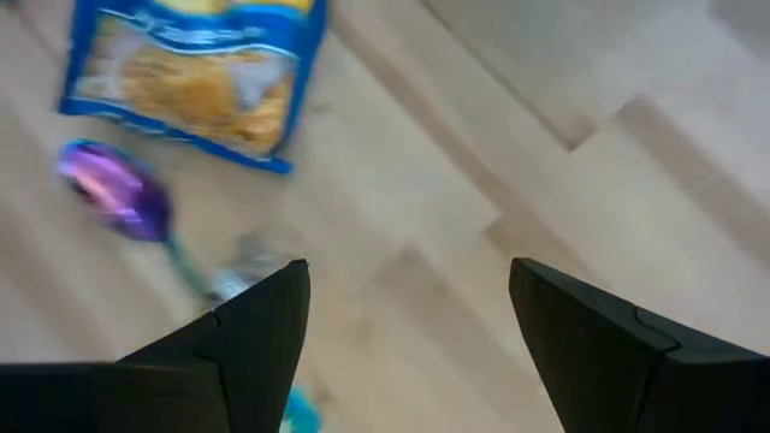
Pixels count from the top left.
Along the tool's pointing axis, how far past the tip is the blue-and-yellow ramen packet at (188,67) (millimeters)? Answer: 109 mm
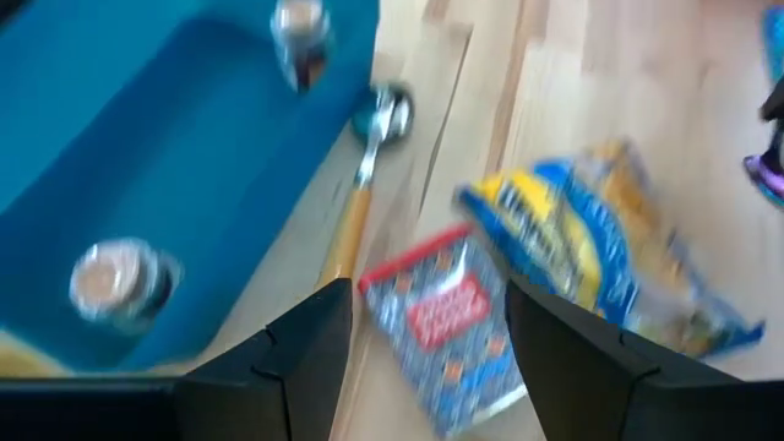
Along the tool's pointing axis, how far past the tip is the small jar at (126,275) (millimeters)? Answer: 59 mm
